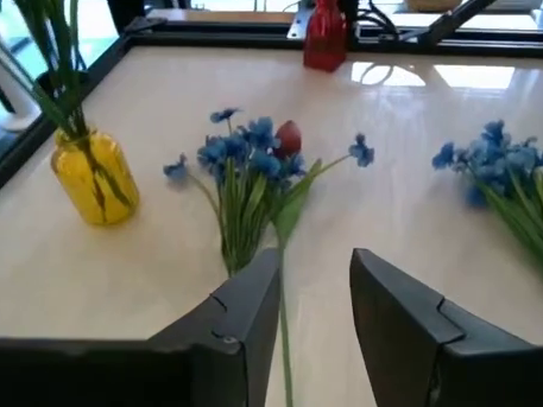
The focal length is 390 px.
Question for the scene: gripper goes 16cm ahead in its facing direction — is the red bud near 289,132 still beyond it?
yes
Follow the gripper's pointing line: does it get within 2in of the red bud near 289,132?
yes
